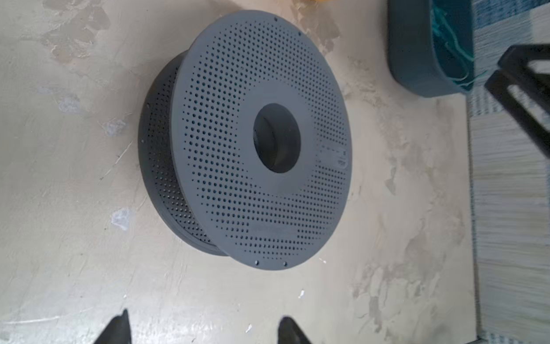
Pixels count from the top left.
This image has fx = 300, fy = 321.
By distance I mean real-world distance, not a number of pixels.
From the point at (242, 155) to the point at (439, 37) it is 55.6cm.
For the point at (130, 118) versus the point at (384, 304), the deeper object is the point at (384, 304).
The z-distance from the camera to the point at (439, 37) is 62.8cm.
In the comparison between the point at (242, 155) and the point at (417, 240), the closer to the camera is the point at (242, 155).
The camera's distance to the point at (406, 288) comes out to 52.6cm.
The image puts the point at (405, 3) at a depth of 52.3cm.
